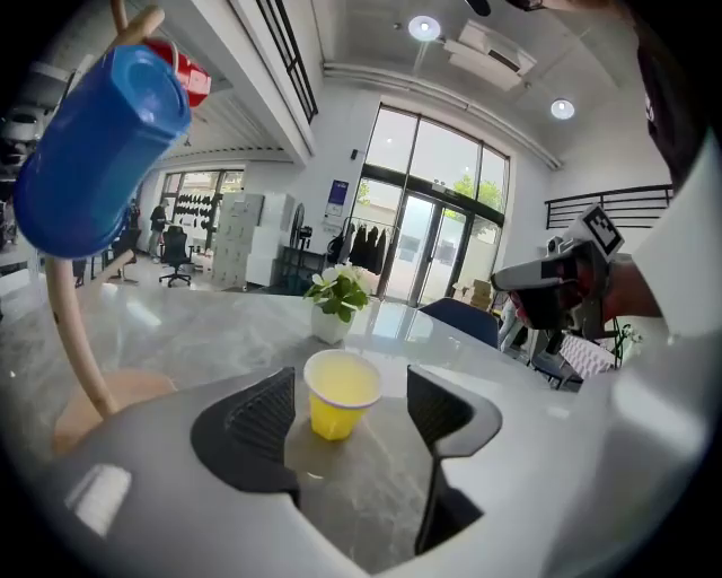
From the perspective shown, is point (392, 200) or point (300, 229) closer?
point (300, 229)

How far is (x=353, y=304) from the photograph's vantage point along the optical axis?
1.017 ft

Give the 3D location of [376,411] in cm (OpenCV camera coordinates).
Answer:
(2.6, 16.0, 18.6)

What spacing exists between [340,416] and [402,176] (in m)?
3.97

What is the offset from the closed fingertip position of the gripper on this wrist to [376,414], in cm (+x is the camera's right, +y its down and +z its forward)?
(1.8, 10.7, 7.1)

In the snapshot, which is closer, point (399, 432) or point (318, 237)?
point (399, 432)

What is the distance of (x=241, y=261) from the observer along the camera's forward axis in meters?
2.76

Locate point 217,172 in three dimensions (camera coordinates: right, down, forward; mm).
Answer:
(-3420, -2806, 3031)

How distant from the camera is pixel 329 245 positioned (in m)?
3.10

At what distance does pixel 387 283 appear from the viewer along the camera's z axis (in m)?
3.64

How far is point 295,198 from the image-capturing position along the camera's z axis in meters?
2.99

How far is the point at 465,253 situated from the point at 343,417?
427.3 centimetres

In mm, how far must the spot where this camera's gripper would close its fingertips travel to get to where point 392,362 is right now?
223

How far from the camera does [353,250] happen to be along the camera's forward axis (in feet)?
9.89

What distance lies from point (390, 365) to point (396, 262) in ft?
11.26

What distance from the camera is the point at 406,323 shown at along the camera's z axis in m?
0.54

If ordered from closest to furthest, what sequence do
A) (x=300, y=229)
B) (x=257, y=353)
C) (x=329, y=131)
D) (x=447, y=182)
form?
(x=257, y=353) < (x=300, y=229) < (x=329, y=131) < (x=447, y=182)

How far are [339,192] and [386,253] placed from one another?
152.2 centimetres

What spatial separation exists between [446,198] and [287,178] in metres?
3.35

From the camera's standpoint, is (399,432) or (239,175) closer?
(399,432)

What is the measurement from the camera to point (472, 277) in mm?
3585

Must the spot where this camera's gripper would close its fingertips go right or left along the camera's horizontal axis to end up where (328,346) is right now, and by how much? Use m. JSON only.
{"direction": "left", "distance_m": 0.059}

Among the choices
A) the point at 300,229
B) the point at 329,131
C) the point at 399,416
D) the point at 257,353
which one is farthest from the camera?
the point at 329,131

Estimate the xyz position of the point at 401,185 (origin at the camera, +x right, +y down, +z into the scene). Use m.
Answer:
(0.943, -2.076, 3.178)

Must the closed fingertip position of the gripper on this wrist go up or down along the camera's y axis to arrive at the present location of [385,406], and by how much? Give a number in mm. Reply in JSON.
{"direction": "down", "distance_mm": 108}

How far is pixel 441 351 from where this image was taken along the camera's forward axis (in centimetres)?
38.6

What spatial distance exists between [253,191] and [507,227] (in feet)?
18.82
